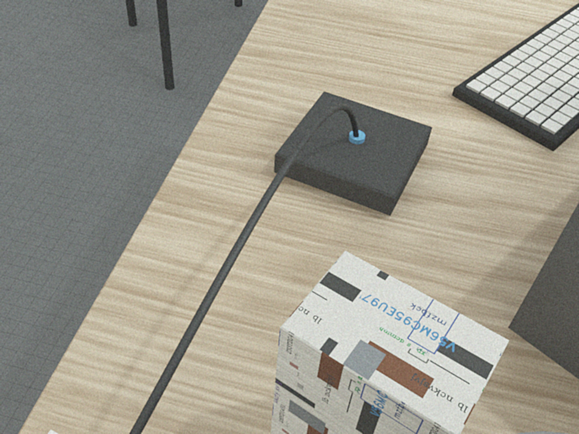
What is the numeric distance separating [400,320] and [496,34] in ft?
2.033

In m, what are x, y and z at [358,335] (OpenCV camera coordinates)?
(0.034, 0.059, 0.313)

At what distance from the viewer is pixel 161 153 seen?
66.19 inches

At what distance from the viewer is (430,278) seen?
0.541 m

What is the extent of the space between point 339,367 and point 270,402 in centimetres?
16.7

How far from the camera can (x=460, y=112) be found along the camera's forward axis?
2.310ft

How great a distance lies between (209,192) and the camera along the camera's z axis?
1.952 feet

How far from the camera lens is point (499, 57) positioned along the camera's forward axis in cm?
76.0

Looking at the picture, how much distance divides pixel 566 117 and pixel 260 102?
13.03 inches

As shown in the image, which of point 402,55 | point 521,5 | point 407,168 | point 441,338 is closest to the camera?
point 441,338

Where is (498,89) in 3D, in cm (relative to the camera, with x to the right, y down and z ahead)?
(23.5, -14.4, 71.0)

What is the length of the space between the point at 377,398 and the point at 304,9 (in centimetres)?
64.8

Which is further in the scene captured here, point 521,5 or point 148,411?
point 521,5

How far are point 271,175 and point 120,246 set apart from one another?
926 mm

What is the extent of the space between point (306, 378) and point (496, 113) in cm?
46.5

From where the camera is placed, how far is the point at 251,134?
0.657 m

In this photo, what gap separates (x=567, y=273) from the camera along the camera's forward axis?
440mm

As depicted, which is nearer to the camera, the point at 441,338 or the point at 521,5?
the point at 441,338

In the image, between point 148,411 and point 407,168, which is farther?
point 407,168

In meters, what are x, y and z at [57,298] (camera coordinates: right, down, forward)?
(-0.496, 0.174, 1.349)

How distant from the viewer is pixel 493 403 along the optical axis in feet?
1.522

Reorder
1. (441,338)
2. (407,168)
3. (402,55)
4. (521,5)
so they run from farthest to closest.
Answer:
(521,5) → (402,55) → (407,168) → (441,338)

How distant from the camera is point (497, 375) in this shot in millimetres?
480
